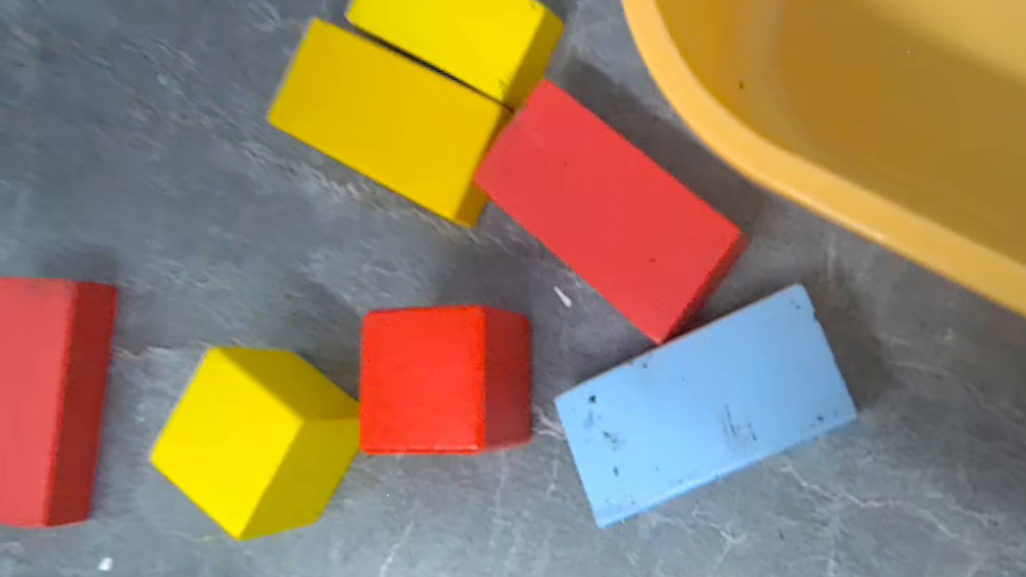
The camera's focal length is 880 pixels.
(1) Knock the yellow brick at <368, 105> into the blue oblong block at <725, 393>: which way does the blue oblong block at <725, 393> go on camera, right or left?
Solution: Right
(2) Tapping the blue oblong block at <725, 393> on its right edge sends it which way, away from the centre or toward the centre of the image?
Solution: Toward the centre
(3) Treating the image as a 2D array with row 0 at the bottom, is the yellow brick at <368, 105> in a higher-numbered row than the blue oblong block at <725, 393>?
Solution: Yes
